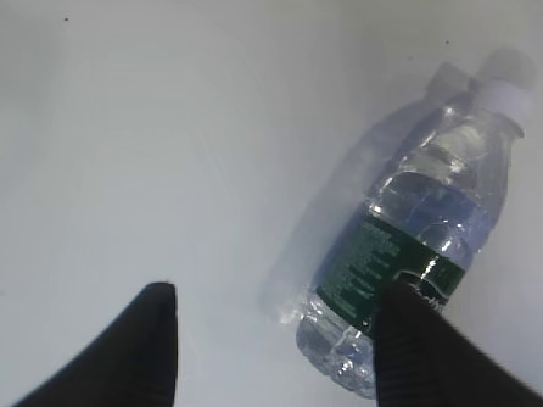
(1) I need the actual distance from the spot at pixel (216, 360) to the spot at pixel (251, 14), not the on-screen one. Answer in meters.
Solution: Roughly 0.204 meters
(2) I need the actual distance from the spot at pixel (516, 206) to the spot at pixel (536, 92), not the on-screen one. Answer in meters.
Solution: Roughly 0.067 meters
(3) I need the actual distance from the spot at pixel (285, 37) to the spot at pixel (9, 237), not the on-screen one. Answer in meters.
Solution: Roughly 0.199 meters
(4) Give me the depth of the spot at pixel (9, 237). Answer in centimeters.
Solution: Roughly 35.2 centimeters
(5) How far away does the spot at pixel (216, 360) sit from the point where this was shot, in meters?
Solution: Roughly 0.362 meters
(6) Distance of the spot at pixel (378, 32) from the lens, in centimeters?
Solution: Roughly 34.3 centimeters
